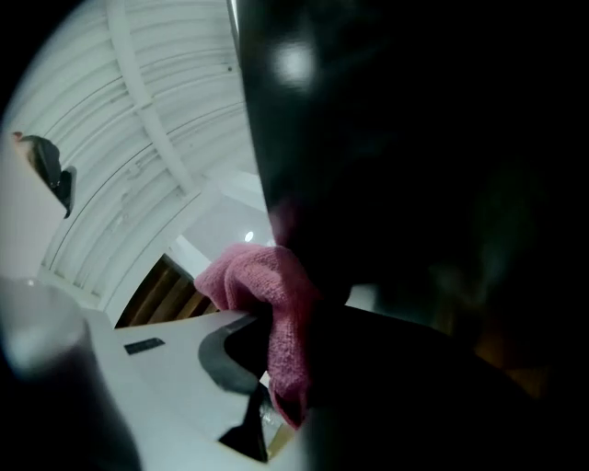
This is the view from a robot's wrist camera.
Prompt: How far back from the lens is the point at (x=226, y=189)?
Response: 157.0cm

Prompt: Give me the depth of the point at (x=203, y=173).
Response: 146.8cm

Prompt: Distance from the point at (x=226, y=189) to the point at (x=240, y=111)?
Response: 108.0cm

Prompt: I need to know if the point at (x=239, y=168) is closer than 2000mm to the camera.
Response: Yes

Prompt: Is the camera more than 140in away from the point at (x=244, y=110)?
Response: No

